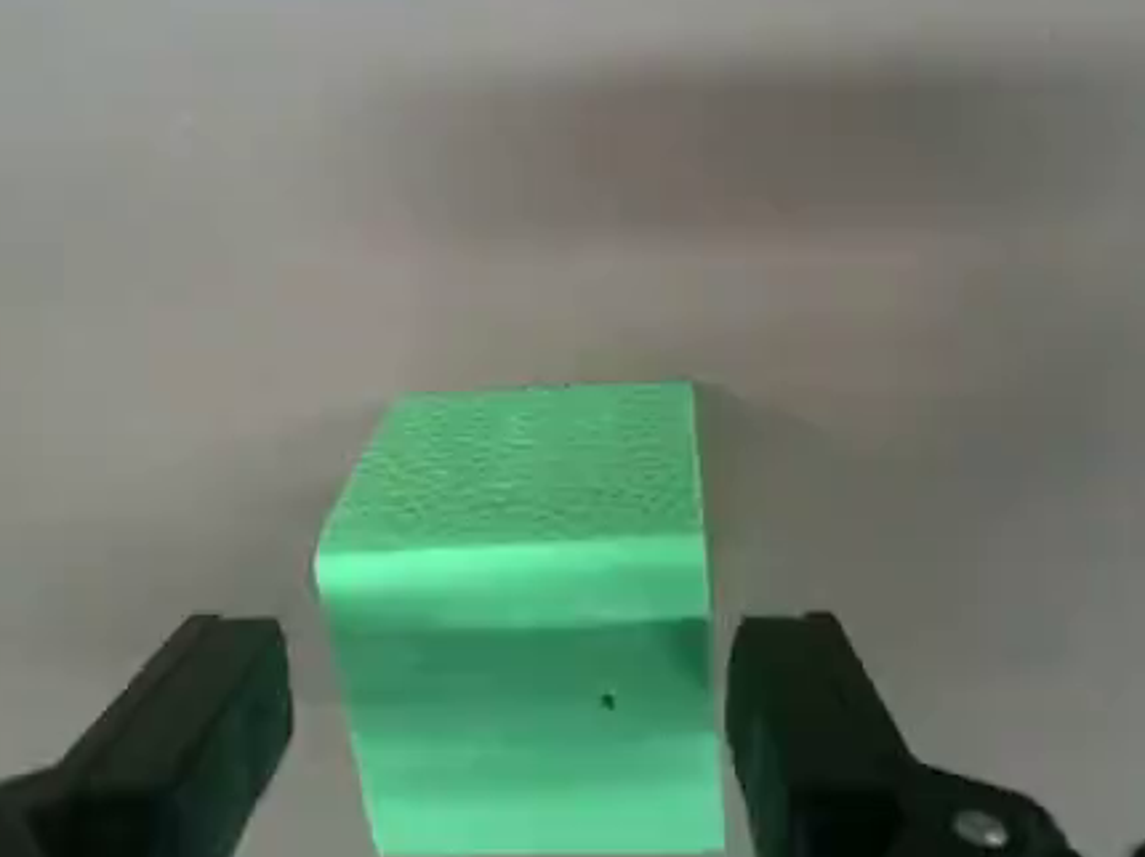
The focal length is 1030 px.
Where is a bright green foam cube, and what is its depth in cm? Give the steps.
Location: (531, 613)
Endpoints: (327, 630), (716, 619)
Span in the image = √((716 − 327)² + (630 − 619)²) = 389 px
Physical span ≈ 6.0 cm
Distance from the camera = focal length × physical span ÷ span in the image = 1030 × 6.0 ÷ 389 = 15.9 cm
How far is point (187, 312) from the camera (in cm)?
20.5
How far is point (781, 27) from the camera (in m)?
0.180
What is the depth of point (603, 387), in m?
0.202
